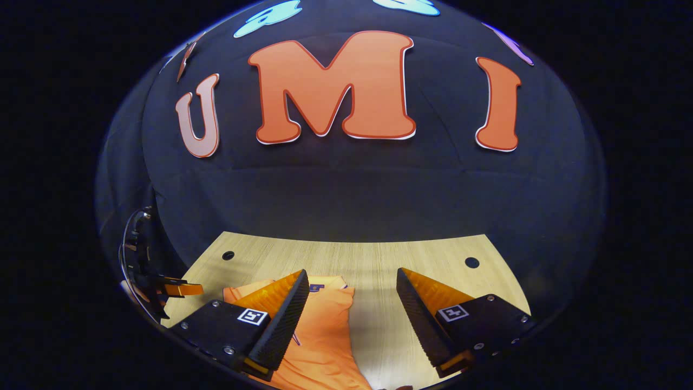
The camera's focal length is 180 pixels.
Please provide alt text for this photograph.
A fisheye view shows a two-jawed gripper above an orange garment on a light wooden table, with large colourful letters on a dark backdrop behind.
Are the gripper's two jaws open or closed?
The two jaws are open, with a clear gap between them.
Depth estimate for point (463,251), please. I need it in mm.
Around 476 mm
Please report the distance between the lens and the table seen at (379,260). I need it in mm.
Around 492 mm
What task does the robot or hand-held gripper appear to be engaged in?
It appears to be handling a garment laid on the table, possibly in order to fold it.
